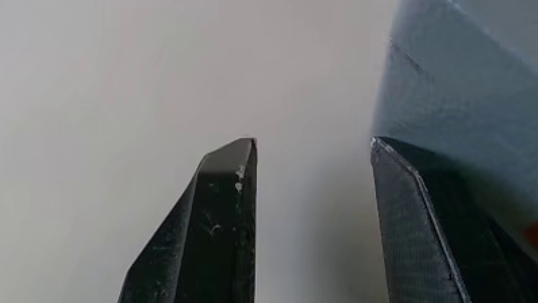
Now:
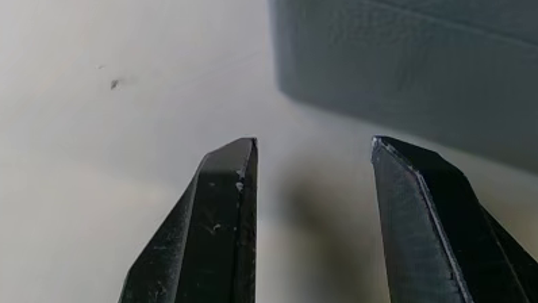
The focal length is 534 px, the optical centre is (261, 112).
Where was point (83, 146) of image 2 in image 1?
hidden
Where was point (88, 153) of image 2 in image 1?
hidden
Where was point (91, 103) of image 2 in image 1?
hidden
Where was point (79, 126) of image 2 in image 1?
hidden
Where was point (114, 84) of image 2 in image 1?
hidden
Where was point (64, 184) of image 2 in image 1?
out of view
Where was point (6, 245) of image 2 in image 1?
out of view
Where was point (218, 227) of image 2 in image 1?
on the gripper
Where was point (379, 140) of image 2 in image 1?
on the gripper
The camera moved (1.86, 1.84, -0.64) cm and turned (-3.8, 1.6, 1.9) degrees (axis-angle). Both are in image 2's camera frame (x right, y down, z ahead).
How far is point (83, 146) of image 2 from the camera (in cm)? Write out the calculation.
Same point in image 1: hidden, so can't triangulate
Depth by eye ≈ 10.9 cm
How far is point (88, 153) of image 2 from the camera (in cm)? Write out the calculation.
Same point in image 1: hidden, so can't triangulate
Depth by eye ≈ 10.9 cm
